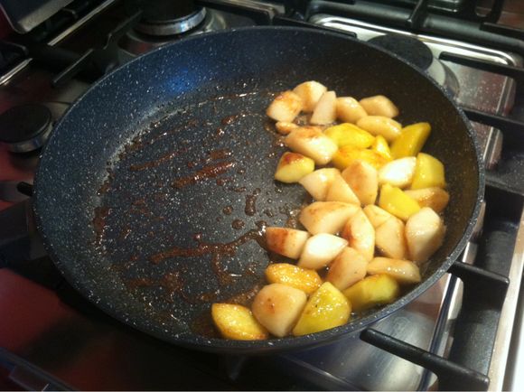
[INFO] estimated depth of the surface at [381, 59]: 20 in
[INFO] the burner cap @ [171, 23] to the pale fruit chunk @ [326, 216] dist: 9 in
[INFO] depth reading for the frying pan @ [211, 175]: 19 in
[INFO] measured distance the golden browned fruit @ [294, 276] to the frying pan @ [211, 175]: 4 in
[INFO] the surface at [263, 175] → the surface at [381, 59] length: 4 in
